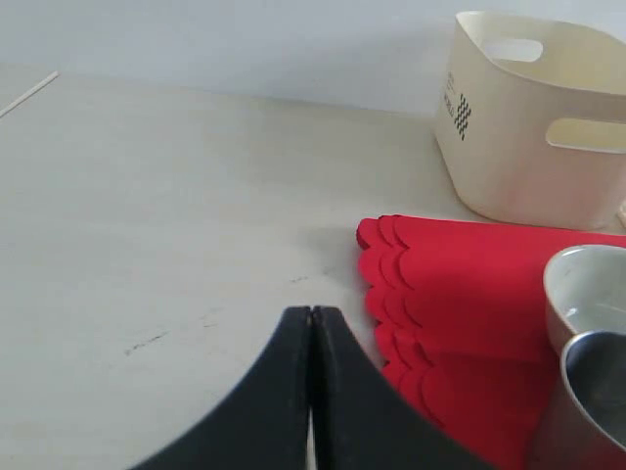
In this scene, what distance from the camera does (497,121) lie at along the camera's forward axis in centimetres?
42.2

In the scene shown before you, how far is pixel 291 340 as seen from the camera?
0.096m

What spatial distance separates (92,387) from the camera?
29.1 centimetres

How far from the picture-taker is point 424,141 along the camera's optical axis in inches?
23.64

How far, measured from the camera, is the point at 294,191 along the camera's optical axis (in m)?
0.483

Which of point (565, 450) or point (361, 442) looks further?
point (565, 450)

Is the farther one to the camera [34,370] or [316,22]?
[316,22]

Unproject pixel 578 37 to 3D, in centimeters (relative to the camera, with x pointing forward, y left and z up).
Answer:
(57.1, -31.4, 20.6)

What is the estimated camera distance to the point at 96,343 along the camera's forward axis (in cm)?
31.6

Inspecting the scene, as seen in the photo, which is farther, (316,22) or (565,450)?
(316,22)

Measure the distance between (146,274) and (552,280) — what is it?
0.288 meters

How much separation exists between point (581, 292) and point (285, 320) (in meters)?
0.299

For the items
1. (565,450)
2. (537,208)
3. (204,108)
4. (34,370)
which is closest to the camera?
(565,450)

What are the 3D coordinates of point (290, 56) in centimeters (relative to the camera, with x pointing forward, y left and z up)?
(63.5, 2.8, 20.6)

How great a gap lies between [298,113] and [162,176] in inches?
8.85

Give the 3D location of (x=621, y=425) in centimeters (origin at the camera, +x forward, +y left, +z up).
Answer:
(25.9, -16.6, -11.3)

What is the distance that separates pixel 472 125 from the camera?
18.10 inches

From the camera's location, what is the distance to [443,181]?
0.525 m

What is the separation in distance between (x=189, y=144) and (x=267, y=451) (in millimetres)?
509

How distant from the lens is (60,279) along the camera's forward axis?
14.14 inches

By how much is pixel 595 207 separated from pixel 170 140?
43.7 centimetres

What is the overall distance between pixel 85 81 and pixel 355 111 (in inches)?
14.40

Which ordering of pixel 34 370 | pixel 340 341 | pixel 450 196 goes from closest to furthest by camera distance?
pixel 340 341
pixel 34 370
pixel 450 196
